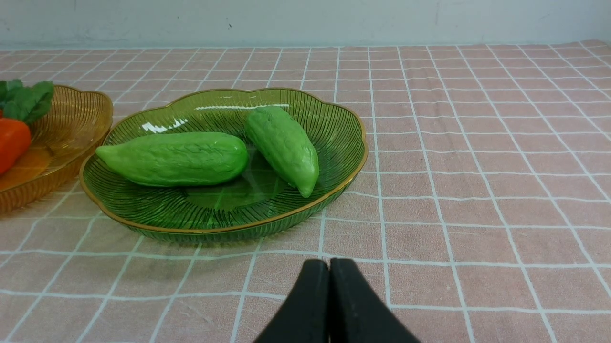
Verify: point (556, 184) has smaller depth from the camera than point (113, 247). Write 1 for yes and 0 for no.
0
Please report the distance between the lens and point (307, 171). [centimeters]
about 36.6 cm
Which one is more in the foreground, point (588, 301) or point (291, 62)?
point (588, 301)
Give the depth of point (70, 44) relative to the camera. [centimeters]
about 78.7 cm
